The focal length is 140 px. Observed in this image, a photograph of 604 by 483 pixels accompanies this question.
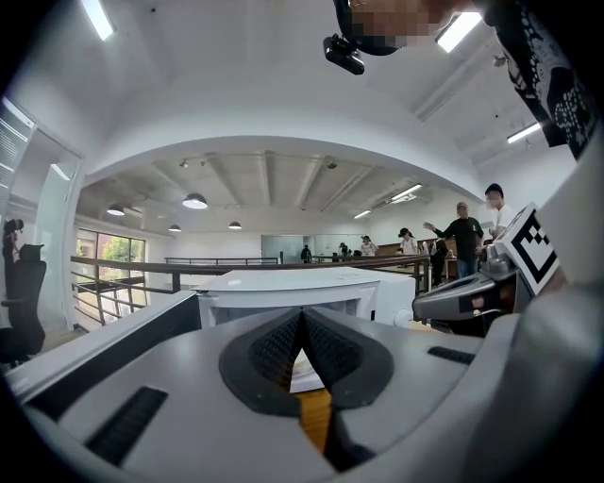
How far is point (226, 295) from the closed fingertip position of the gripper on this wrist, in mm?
167

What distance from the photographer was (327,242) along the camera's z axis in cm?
486.7

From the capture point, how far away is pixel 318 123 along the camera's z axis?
1.228 metres

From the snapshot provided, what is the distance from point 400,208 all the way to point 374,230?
1.285 meters

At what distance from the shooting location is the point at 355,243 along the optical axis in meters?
5.002

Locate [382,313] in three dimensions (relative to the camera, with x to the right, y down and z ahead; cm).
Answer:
(16.2, 14.7, 24.4)

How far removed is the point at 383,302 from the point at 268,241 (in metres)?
4.683

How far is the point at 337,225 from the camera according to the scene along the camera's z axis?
5012 millimetres

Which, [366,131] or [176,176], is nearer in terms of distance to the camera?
[366,131]

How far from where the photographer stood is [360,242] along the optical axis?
16.524 ft

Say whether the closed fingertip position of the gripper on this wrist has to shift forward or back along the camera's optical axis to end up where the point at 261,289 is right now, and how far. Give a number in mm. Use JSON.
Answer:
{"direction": "forward", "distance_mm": 116}

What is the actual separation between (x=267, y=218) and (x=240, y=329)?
4931 millimetres

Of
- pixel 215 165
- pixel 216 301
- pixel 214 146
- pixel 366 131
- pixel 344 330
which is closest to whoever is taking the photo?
pixel 344 330

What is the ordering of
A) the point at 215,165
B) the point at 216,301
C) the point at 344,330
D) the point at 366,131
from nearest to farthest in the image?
the point at 344,330 → the point at 216,301 → the point at 366,131 → the point at 215,165

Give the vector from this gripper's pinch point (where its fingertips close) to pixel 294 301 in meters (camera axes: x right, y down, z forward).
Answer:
(-0.019, 0.050, 0.120)

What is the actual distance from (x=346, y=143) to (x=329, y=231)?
3.792 metres

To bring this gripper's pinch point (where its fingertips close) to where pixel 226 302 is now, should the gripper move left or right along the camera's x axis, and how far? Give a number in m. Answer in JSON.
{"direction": "left", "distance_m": 0.130}

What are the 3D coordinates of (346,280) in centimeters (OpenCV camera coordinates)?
(9.3, 8.3, 28.0)

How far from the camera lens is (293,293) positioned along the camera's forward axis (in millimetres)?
230

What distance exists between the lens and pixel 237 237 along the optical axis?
454.2 centimetres

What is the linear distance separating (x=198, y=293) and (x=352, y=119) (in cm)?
206.0

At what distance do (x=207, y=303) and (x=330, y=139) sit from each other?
5.166ft

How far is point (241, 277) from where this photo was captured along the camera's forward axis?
0.321m

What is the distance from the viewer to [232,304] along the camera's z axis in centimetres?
20.9

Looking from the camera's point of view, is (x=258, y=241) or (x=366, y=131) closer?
(x=366, y=131)

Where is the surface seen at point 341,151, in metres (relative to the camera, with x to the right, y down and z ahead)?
(0.416, -0.940, 1.326)
